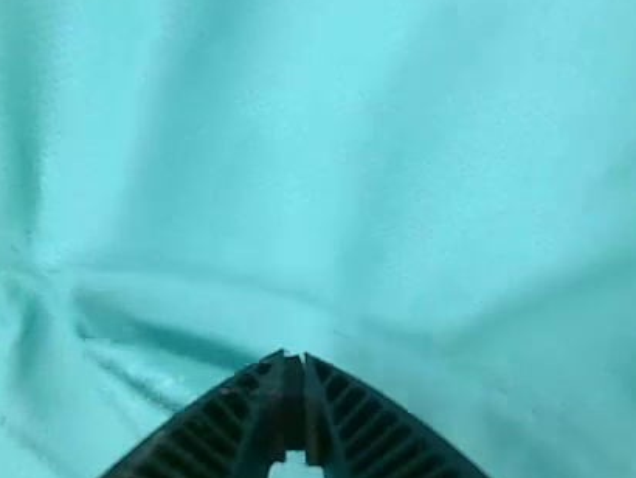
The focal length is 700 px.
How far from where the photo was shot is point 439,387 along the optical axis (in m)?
0.153

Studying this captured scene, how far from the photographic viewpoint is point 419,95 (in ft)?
0.462

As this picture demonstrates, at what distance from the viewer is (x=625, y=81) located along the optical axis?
0.140m

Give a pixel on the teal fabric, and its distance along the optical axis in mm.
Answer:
[452,149], 142 mm

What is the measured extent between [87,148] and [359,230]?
0.183 ft

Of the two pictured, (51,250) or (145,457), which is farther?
(51,250)

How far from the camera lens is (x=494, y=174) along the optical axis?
14.3 centimetres

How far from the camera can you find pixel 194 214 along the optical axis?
0.146 metres

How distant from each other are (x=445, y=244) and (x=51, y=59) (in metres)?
0.084

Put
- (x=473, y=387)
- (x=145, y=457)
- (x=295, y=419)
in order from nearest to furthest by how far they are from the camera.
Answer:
(x=145, y=457), (x=295, y=419), (x=473, y=387)

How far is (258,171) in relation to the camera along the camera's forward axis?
145 mm

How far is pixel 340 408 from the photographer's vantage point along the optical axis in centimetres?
11.4

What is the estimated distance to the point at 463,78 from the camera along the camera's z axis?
0.460ft

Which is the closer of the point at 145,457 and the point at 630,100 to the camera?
the point at 145,457

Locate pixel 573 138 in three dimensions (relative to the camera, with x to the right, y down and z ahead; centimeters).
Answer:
(5.1, -2.0, 14.2)

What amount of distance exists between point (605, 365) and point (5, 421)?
0.130 m

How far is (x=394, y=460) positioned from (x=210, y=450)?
2.7 centimetres

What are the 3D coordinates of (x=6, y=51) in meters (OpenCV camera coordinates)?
(-0.057, -0.034, 0.135)
